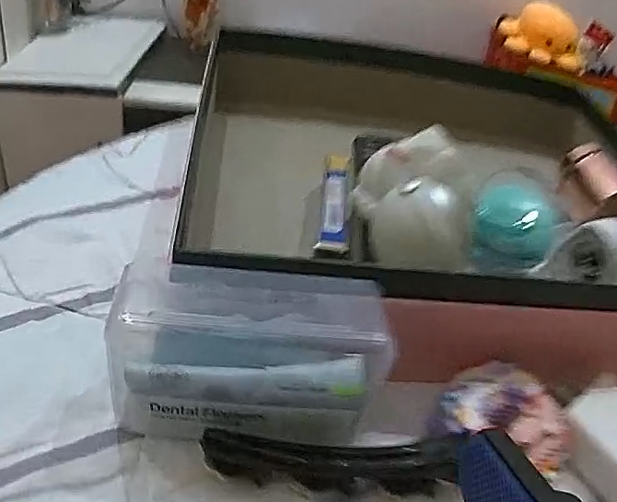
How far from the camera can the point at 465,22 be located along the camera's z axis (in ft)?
4.232

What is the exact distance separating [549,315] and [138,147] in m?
0.251

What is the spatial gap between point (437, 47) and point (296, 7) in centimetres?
36.3

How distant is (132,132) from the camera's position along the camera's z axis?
1.091m

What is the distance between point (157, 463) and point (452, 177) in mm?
167

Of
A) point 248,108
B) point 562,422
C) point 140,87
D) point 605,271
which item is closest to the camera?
point 562,422

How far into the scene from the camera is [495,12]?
1267mm

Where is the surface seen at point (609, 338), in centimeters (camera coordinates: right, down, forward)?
(13.4, 3.6, 22.3)

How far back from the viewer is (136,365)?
166mm

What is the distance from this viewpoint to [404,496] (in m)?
0.189

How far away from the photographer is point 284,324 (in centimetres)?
16.9

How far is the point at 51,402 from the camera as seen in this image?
0.190 meters

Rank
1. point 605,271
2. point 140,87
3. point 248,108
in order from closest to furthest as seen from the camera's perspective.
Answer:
1. point 605,271
2. point 248,108
3. point 140,87

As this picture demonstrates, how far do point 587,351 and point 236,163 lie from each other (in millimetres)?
217

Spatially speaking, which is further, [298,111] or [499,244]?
[298,111]

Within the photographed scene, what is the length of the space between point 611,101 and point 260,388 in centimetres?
129.1

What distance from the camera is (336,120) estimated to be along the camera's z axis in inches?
15.40

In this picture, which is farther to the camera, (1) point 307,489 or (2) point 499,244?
(2) point 499,244

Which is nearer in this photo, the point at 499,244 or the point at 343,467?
the point at 343,467

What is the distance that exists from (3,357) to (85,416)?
46 mm

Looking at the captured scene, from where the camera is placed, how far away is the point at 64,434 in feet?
0.594

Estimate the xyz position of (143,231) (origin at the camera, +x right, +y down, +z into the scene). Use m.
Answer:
(-0.081, -0.010, 0.272)

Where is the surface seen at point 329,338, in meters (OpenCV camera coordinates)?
(0.006, 0.026, 0.170)
